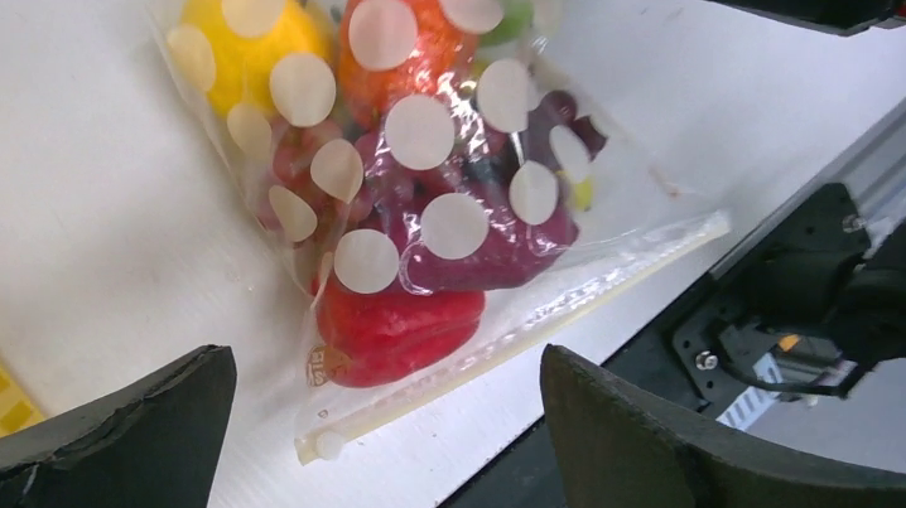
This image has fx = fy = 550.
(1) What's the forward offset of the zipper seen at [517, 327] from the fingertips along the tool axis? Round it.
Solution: 9cm
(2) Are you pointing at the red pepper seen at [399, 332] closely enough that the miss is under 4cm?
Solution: No
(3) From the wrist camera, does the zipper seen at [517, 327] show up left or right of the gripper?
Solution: Right
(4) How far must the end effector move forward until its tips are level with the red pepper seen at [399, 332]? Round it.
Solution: 6cm
